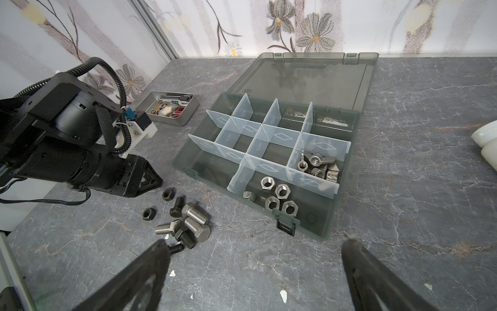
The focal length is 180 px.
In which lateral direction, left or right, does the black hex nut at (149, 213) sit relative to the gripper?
It's left for the black hex nut at (149, 213).
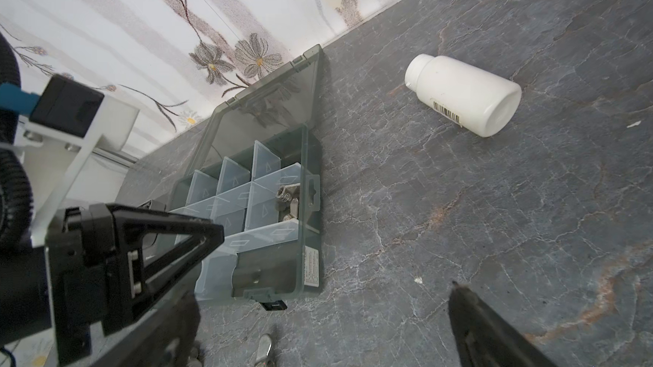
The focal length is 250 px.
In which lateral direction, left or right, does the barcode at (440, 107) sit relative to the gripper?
It's right for the barcode at (440, 107).
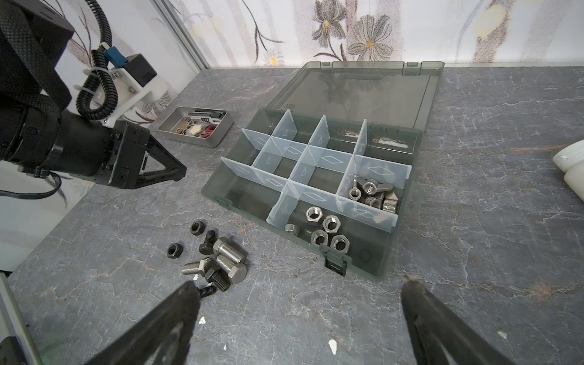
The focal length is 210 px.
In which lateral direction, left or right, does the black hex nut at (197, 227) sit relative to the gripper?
It's left for the black hex nut at (197, 227).
